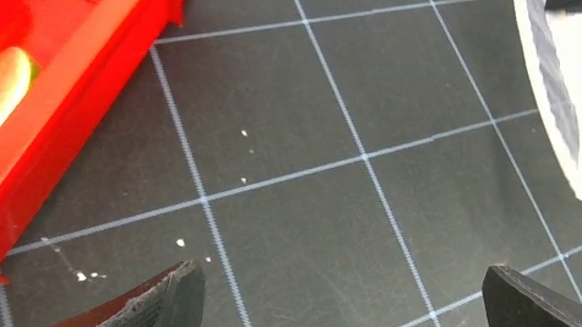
### How much further along its pointing direction must the tool tip go to reach the level of the watermelon slice at [9, 75]?
a) 12 cm b) 36 cm c) 21 cm d) 62 cm
a) 12 cm

### hmm, the watermelon slice at [9, 75]... left of my hand or right?
a) right b) left
b) left

